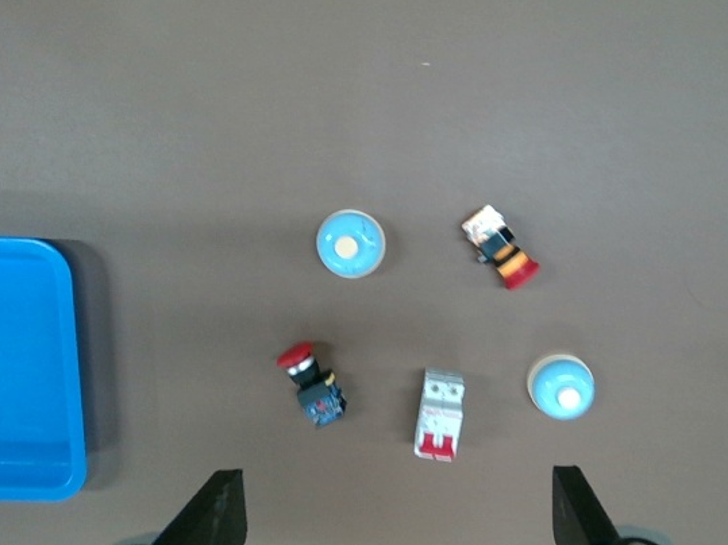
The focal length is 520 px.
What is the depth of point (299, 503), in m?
0.549
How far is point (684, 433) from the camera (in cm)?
53.6
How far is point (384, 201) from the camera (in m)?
0.496
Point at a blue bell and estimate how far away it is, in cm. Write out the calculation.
Position in the image: (559, 386)
Opposite edges: (537, 361), (585, 410)
Size in pixels = √((585 - 537)² + (410 - 361)²) = 69 px
Actual size ≈ 6.4 cm
Depth = focal length · actual size / size in pixels = 520 · 6.4 / 69 = 48.2 cm
